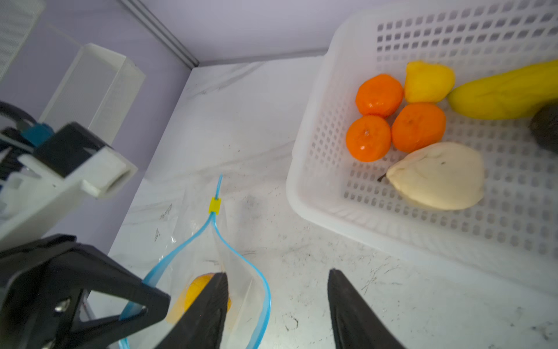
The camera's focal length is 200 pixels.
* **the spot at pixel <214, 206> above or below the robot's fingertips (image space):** above
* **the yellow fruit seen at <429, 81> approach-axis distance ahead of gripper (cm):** 19.7
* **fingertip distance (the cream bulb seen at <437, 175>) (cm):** 19.4
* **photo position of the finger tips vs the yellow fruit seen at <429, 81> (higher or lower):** lower
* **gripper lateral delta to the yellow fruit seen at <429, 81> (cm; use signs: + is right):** 19.2
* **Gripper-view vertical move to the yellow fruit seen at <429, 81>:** up
